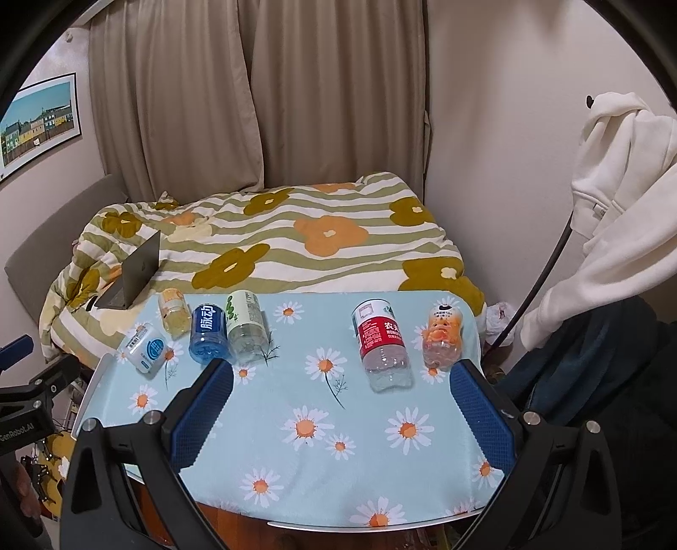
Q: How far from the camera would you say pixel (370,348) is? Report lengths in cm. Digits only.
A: 34.0
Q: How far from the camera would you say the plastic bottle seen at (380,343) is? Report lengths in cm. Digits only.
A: 33.8
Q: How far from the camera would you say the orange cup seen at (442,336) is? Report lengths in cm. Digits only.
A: 34.1
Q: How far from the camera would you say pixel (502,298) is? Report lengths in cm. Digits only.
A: 80.2
